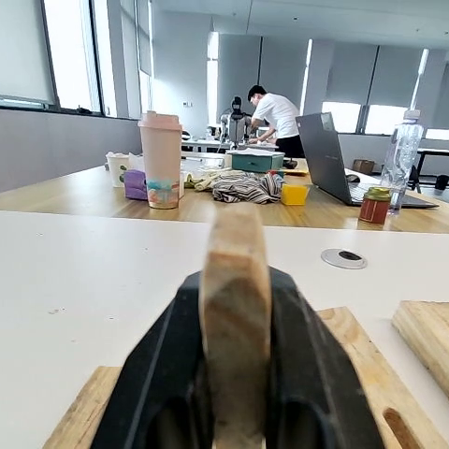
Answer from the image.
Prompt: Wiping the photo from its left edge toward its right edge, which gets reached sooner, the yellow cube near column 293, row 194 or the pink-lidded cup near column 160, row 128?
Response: the pink-lidded cup

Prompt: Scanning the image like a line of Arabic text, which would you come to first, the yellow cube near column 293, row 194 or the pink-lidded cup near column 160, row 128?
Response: the yellow cube

